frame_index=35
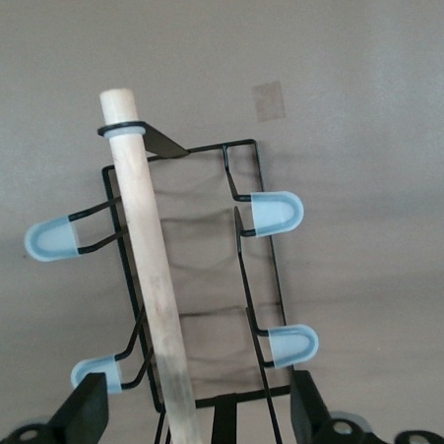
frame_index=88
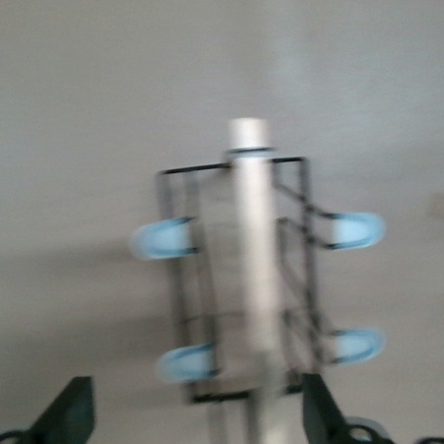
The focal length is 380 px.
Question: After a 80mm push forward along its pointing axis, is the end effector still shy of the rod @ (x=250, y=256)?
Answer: No

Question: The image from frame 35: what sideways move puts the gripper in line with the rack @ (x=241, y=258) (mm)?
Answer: 26mm to the right

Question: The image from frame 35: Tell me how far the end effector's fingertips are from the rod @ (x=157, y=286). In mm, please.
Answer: 47mm

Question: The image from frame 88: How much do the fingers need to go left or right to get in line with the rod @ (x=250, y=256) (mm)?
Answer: 25mm to the right

